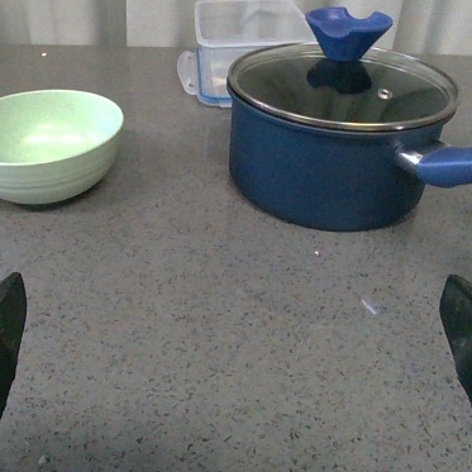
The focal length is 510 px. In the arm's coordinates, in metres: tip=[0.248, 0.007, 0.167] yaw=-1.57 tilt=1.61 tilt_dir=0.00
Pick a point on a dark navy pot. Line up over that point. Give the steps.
Dark navy pot: pixel (341, 138)
Spot straight below the gripper: below the picture
Gap right in the picture ~ 0.089 m
Gap up in the picture ~ 0.214 m
Picture right, in the arm's axes = (cos(yaw), sin(yaw)) = (cos(-1.57), sin(-1.57)) = (0.001, -1.000)
Picture up, in the arm's axes = (-sin(yaw), cos(yaw)) = (1.000, 0.001)
Move = gap right * picture right + gap up * picture up = 0.089 * (0.001, -1.000) + 0.214 * (1.000, 0.001) = (0.214, -0.089) m
New position = tip + move = (0.248, 0.007) + (0.214, -0.089) = (0.462, -0.082) m
Length of the move = sqrt(0.214**2 + (-0.089)**2) = 0.232 m
Lined up to begin with (within 0.02 m)? 0.232 >= 0.02, so no
